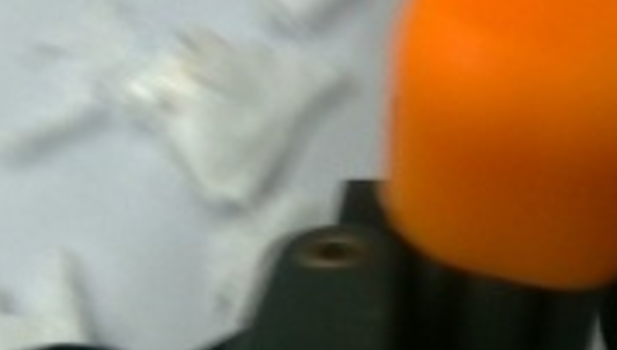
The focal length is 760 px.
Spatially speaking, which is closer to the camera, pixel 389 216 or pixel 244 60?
pixel 389 216

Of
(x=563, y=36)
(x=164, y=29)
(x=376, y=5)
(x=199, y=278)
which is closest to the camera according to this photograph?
(x=563, y=36)

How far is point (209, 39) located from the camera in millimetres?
263

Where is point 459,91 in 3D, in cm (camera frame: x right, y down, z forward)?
(1.4, -0.8, 7.0)

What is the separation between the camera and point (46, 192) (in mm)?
265

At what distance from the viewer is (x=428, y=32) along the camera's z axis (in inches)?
2.88

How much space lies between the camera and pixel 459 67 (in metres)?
0.070

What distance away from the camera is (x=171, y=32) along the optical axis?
0.910ft

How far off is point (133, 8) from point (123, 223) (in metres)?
0.085

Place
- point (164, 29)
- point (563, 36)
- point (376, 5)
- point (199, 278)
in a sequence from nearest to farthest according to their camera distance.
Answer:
point (563, 36) → point (199, 278) → point (376, 5) → point (164, 29)

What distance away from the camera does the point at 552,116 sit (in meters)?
0.067

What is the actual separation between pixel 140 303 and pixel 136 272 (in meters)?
0.010

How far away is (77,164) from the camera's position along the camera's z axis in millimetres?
266

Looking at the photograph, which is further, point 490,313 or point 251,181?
point 251,181

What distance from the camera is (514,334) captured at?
78 millimetres

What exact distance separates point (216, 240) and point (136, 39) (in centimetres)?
8.9

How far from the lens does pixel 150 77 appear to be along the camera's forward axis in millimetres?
265

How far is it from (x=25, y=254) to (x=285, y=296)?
198 mm

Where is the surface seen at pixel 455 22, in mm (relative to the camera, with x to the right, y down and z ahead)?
(14, -15, 72)

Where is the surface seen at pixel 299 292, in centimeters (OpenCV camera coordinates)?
(-0.1, 1.2, 7.7)

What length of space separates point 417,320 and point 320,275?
0.039 feet
